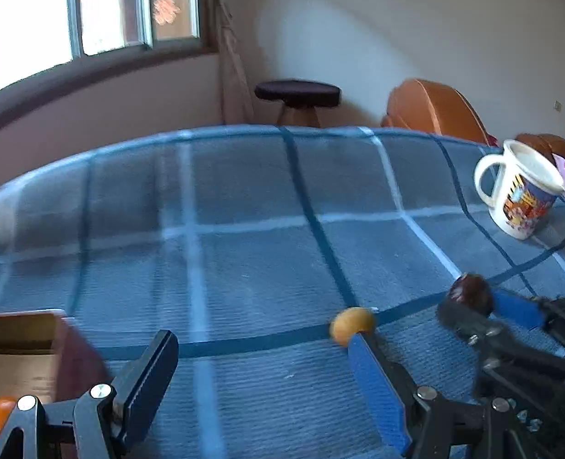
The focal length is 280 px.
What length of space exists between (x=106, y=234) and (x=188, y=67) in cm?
186.0

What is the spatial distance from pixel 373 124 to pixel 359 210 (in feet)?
7.680

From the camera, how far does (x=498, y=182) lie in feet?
0.927

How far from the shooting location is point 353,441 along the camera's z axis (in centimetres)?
11.5

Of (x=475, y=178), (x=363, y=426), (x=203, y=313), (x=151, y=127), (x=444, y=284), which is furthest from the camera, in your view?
(x=151, y=127)

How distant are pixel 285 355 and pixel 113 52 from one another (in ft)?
5.254

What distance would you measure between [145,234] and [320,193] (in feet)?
0.546

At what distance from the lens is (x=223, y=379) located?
0.464 feet

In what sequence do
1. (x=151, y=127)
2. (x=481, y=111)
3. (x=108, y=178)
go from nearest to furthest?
(x=108, y=178)
(x=151, y=127)
(x=481, y=111)

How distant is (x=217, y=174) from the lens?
0.845 feet

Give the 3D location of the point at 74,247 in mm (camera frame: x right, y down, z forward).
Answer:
(-189, 11, 207)

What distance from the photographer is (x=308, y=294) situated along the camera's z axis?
19.3cm

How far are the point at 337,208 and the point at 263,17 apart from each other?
2.445m

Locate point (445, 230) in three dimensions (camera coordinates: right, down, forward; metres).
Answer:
(0.171, -0.003, 0.262)

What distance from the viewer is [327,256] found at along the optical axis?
0.222 m

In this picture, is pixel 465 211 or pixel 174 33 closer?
pixel 465 211

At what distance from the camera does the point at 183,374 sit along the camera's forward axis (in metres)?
0.142

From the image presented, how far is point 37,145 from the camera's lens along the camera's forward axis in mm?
754

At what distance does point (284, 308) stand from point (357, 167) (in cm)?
17.6

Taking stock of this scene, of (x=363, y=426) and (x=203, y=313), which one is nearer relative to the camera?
(x=363, y=426)

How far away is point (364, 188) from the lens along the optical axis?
0.923ft

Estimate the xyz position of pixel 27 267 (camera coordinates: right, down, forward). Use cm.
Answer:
(-24.4, 2.9, 18.7)

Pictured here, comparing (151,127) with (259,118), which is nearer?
(151,127)
